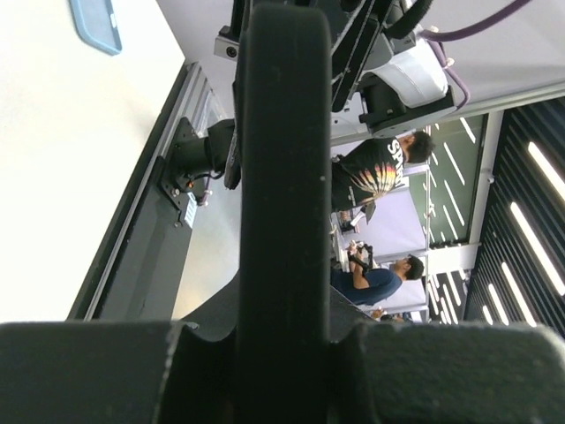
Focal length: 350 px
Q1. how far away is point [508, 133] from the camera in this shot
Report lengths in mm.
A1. 3609 millimeters

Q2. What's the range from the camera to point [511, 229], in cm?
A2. 352.3 centimeters

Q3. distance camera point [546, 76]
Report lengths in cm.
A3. 78.9 centimeters

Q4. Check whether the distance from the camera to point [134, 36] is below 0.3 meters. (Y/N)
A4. N

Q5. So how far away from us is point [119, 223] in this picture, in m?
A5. 0.453 meters

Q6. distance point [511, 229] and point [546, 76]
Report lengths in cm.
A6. 326.3 centimeters

